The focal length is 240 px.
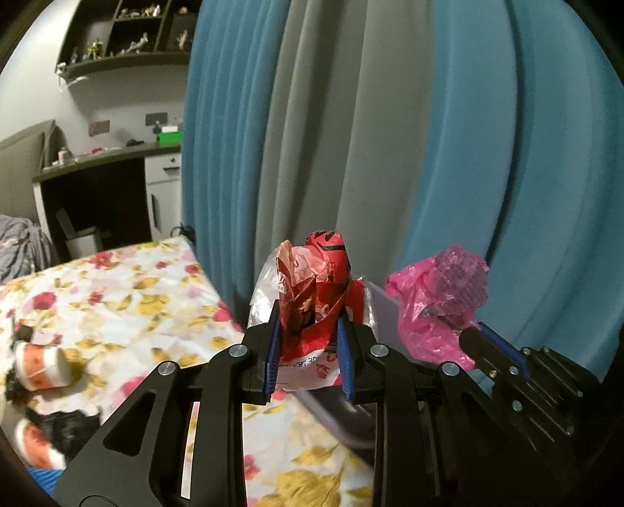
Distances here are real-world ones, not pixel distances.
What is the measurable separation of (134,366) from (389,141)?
480mm

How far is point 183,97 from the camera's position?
131.7 centimetres

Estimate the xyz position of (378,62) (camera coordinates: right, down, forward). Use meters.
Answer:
(0.103, -0.278, 0.262)

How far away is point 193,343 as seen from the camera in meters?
0.283

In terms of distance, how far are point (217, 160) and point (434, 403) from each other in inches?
31.19

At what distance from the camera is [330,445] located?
0.190 meters

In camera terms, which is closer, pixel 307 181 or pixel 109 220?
pixel 307 181

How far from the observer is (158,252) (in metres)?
0.456

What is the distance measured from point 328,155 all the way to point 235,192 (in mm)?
274

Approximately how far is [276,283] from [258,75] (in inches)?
18.24

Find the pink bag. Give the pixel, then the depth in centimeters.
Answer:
(440, 307), 13.9 centimeters

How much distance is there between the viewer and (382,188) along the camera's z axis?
1.147 feet

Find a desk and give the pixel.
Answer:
[97,183]

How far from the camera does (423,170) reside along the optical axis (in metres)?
0.319

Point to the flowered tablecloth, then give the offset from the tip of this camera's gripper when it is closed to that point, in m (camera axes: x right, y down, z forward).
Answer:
(129, 296), offset (-0.319, 0.049, 0.194)

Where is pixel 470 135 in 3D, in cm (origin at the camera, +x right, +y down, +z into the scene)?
(20.6, -14.4, 22.5)

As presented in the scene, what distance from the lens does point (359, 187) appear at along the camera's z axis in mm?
359

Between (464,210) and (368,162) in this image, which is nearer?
(464,210)

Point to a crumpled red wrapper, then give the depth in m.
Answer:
[316, 296], 0.104 m

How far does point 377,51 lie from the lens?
253mm

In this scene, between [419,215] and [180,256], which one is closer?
[419,215]

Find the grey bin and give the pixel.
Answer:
[343, 417]
